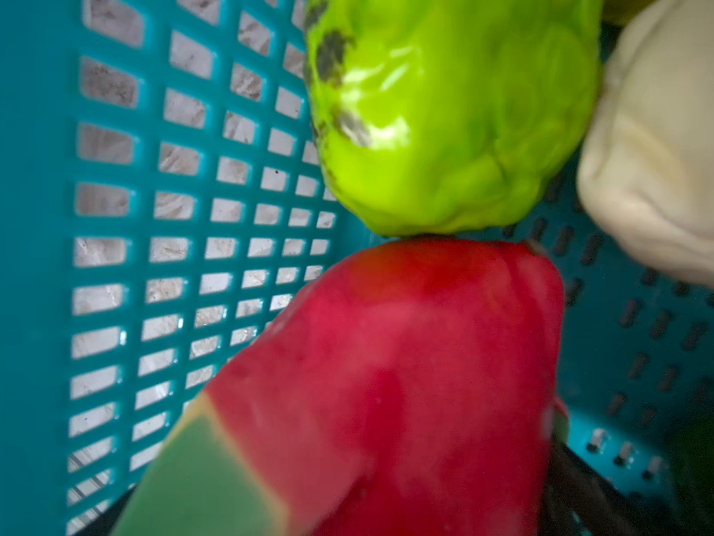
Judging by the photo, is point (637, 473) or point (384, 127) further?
point (637, 473)

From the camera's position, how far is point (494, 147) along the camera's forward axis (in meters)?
0.062

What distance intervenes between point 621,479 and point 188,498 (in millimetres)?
155

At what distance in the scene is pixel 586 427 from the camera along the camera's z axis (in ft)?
0.389

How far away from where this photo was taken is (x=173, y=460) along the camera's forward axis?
0.063 metres

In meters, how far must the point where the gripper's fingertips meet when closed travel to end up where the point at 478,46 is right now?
0.098

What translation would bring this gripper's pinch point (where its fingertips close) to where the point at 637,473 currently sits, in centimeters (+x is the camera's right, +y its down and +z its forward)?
(10.7, 2.6, 1.9)

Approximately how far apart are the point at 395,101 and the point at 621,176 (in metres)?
0.050

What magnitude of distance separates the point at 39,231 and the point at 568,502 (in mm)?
138

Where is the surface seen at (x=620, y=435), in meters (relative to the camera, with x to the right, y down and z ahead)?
(0.105, 0.062, 0.114)

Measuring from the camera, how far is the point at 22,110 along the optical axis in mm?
64

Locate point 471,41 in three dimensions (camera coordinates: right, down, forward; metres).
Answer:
(0.020, -0.038, 0.052)

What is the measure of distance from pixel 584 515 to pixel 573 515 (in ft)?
0.039

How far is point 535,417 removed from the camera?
2.71 inches

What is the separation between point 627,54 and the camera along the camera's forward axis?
0.201 ft

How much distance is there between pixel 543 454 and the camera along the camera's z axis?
0.234ft

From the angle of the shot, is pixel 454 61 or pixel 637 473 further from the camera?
pixel 637 473

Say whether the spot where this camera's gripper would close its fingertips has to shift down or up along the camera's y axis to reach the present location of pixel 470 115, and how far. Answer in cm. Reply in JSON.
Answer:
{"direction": "up", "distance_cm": 7.7}

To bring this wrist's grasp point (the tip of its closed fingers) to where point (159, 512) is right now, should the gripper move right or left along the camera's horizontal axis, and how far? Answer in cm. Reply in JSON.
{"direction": "left", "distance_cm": 4.1}

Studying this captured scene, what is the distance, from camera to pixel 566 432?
89 mm

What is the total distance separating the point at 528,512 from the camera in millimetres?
65

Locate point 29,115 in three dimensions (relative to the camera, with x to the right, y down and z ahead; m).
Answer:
(-0.067, -0.029, 0.064)
